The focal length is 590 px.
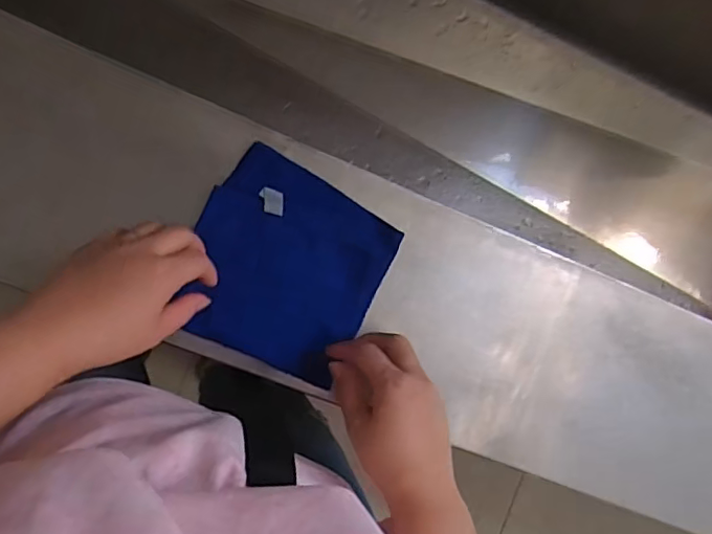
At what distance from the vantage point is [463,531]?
39.5cm

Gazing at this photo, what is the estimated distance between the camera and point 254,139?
488 mm

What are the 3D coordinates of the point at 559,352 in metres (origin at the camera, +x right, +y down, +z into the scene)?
(0.191, 0.080, 0.549)

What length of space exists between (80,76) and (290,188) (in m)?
0.188

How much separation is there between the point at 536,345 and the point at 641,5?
160.9 centimetres

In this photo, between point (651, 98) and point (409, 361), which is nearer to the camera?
point (409, 361)

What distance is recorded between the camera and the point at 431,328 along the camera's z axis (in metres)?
0.519

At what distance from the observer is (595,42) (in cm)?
187.5

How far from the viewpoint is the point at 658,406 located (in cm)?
57.6

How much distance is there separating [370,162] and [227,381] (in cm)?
30.8

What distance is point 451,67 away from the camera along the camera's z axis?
2.445ft

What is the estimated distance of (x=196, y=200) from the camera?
1.577 feet

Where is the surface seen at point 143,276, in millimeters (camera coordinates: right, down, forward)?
(-137, 6, 379)

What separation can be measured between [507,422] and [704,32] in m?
1.499

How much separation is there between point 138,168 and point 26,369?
0.206 meters

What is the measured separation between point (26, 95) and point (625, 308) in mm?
553

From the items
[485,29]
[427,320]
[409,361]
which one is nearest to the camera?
[409,361]

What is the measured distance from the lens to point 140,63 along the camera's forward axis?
2.309 feet

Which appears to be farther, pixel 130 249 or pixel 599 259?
pixel 599 259

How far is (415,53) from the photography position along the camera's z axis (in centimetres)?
73.3

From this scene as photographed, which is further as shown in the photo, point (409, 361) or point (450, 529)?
point (409, 361)

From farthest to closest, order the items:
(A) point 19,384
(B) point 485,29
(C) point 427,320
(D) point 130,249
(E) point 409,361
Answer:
(B) point 485,29 > (C) point 427,320 > (E) point 409,361 > (D) point 130,249 > (A) point 19,384

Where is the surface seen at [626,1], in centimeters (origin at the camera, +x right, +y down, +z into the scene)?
(82.0, -80.4, 177.7)
